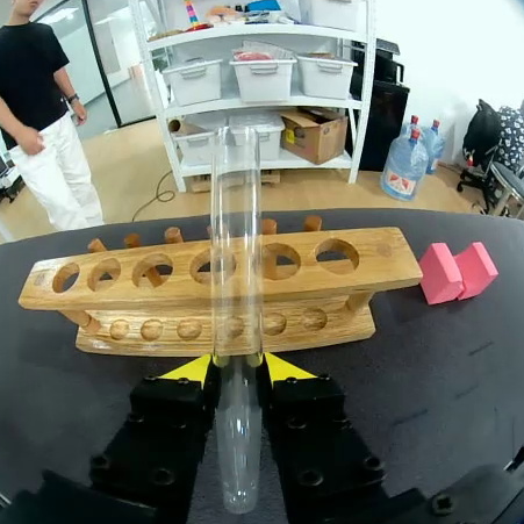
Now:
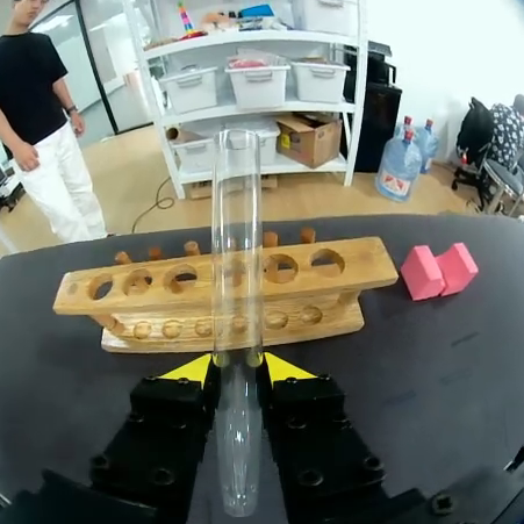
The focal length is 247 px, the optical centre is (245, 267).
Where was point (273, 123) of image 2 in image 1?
[278, 118]
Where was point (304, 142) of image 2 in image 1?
[309, 137]
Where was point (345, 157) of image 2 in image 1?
[350, 154]
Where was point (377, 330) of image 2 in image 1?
[389, 337]
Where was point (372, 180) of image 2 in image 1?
[377, 179]
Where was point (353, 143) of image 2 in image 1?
[359, 140]
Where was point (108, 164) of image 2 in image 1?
[109, 157]
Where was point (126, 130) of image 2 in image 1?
[129, 123]
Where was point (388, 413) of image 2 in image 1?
[398, 432]
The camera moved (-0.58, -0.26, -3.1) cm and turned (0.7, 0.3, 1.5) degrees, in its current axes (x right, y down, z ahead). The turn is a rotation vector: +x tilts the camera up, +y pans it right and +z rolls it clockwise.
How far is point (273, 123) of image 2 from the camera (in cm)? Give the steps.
Same point in image 1: (278, 118)
Lens distortion: too large to triangulate
Depth ≈ 131.3 cm
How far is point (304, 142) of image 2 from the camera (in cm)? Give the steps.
Same point in image 1: (309, 137)
Lens distortion: too large to triangulate
Depth ≈ 126.8 cm
